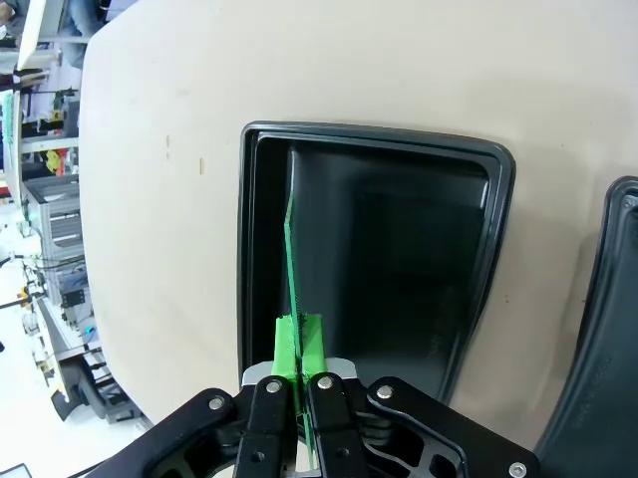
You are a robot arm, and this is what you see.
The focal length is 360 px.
Along the camera's viewing axis, point (608,417) is 0.12 m out.
The estimated depth of point (186,386) from the camera is 0.36 m.
Point (36,333) has a depth from the camera of 1.69 m.
Of the two, point (82,373) and point (418,264), the one nearest the camera is point (418,264).
Between point (542,221) and point (66,158), the more distant from the lens is point (66,158).
A straight line from point (608,417) to point (542,221) would be 0.10 m long.
